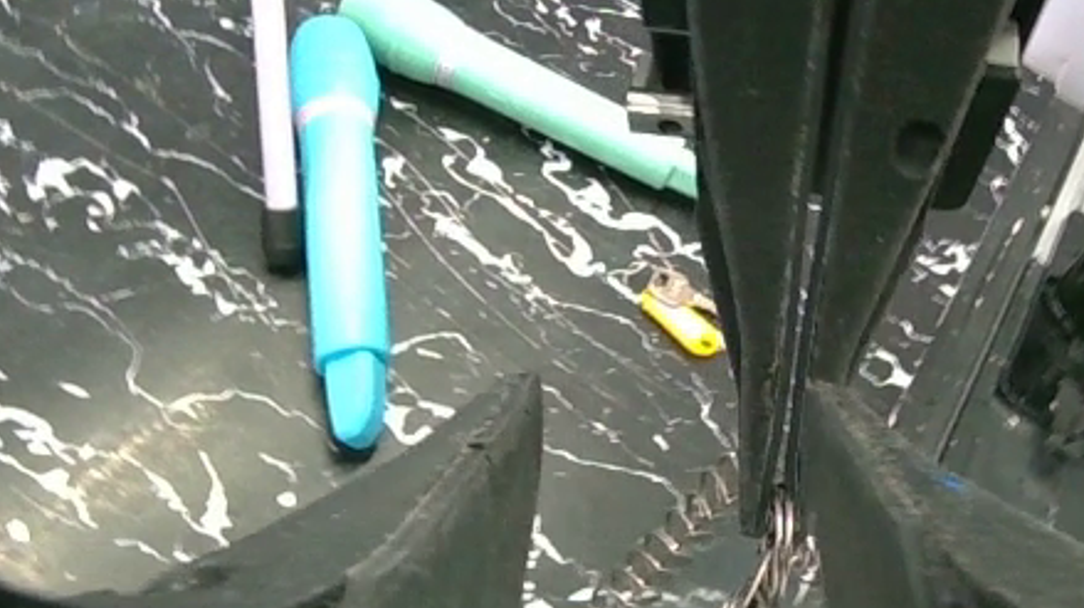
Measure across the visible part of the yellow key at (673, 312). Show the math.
Real span ≈ 4.7 cm
Endpoints: (649, 290), (716, 352)
Span in the image = sqrt((716 - 649)^2 + (352 - 290)^2) = 91 px
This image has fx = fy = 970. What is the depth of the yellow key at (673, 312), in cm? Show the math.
Depth = focal length * real span / span in the image = 970 * 4.7 / 91 = 50.1 cm
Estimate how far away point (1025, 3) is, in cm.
17.1
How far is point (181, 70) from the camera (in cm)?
50.0
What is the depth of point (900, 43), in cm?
14.5
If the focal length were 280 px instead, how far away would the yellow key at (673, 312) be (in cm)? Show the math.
Depth = focal length * real span / span in the image = 280 * 4.7 / 91 = 14.5 cm
